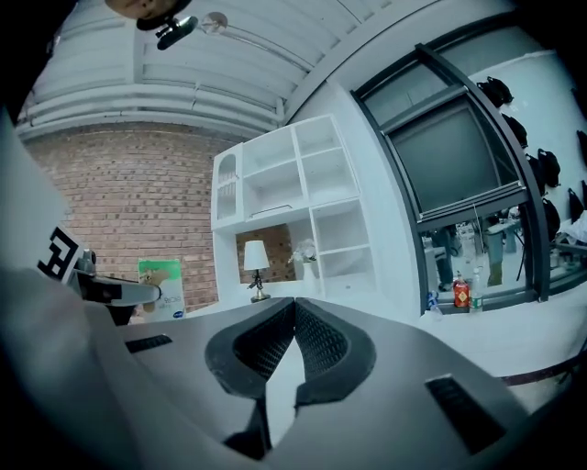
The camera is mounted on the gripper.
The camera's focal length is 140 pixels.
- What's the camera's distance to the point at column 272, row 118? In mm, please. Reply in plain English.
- I'd say 1309 mm.
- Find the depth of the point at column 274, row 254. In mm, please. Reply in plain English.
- It's about 1451 mm away.
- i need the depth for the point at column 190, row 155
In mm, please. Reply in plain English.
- Its depth is about 1114 mm.
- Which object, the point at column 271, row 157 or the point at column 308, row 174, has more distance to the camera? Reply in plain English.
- The point at column 271, row 157 is farther.
